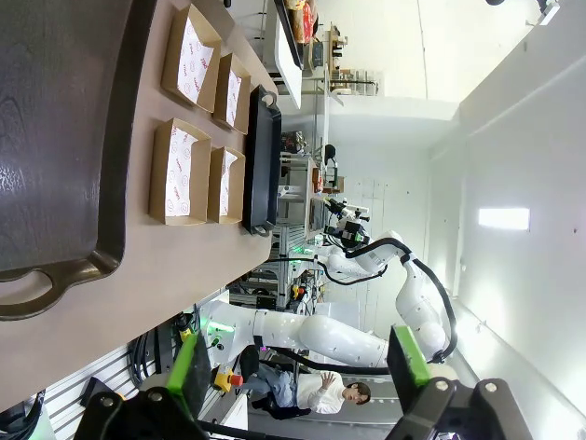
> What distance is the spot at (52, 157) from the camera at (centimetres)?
24.9 cm.
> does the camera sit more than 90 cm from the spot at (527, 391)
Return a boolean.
True
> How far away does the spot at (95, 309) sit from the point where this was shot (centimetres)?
31.9 cm.
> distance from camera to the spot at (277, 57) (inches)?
47.4 in.
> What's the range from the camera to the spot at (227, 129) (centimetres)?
69.3 cm.
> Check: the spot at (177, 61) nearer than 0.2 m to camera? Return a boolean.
False
